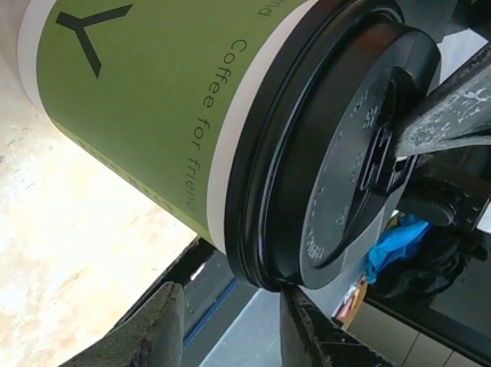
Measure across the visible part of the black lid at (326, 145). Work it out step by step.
Physical span ≈ 8.3 cm
Opposite edges: (257, 284), (396, 6)
Span in the image = √((396 − 257)² + (284 − 6)²) = 311 px
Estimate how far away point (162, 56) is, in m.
0.132
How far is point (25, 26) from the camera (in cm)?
16.5
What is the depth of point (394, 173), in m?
0.158
